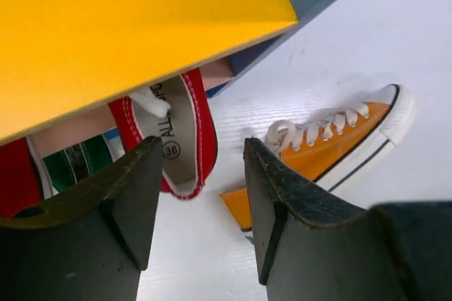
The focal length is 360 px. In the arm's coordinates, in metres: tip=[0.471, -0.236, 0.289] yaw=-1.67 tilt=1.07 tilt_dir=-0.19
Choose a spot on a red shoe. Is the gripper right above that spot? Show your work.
Red shoe: pixel (184, 126)
Going straight down, the gripper lands at: (188, 150)
Gap right in the picture ≈ -0.001 m
Gap up in the picture ≈ 0.014 m
Picture right, in the arm's axes = (cos(yaw), sin(yaw)) = (cos(-1.67), sin(-1.67)) = (-0.099, -0.995)
Picture up, in the arm's axes = (-sin(yaw), cos(yaw)) = (0.995, -0.099)
Move = gap right * picture right + gap up * picture up = -0.001 * (-0.099, -0.995) + 0.014 * (0.995, -0.099) = (0.014, 0.000) m
New position = tip + move = (0.471, -0.236) + (0.014, 0.000) = (0.485, -0.236) m
Distance to move = sqrt(0.014^2 + 0.000^2) = 0.014 m
Lined up (within 0.02 m)? 0.014 < 0.02, so yes
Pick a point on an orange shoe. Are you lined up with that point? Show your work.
Orange shoe: pixel (330, 151)
Going straight down, the gripper lands at: (188, 150)
Gap right in the picture ≈ 0.164 m
Gap up in the picture ≈ 0.005 m
Picture right, in the arm's axes = (cos(yaw), sin(yaw)) = (cos(-1.67), sin(-1.67)) = (-0.099, -0.995)
Picture up, in the arm's axes = (-sin(yaw), cos(yaw)) = (0.995, -0.099)
Move = gap right * picture right + gap up * picture up = 0.164 * (-0.099, -0.995) + 0.005 * (0.995, -0.099) = (-0.011, -0.164) m
New position = tip + move = (0.471, -0.236) + (-0.011, -0.164) = (0.460, -0.400) m
Distance to move = sqrt((-0.011)^2 + (-0.164)^2) = 0.164 m
Lined up (within 0.02 m)? 0.164 >= 0.02, so no
